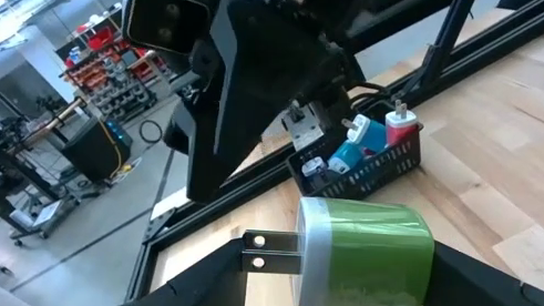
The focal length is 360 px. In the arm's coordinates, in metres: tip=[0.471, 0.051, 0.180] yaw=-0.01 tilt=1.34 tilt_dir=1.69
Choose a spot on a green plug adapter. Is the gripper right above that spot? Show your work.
Green plug adapter: at (366, 257)
Where the gripper would land: (335, 251)
Offset right in the picture ≈ 0.012 m
Offset up in the picture ≈ -0.017 m
Picture right, in the arm's axes = (cos(yaw), sin(yaw)) = (cos(-0.01), sin(-0.01)) = (1.000, -0.010)
Picture up, in the arm's axes = (-sin(yaw), cos(yaw)) = (0.010, 1.000)
Move = offset right × picture right + offset up × picture up = 0.012 × (1.000, -0.010) + (-0.017) × (0.010, 1.000) = (0.012, -0.017) m
Goal = tip + move = (0.471, 0.051) + (0.012, -0.017) = (0.483, 0.034) m
Length of the move = √(0.012² + (-0.017)²) = 0.021 m
Lined up (within 0.02 m)? 0.021 ≥ 0.02, so no
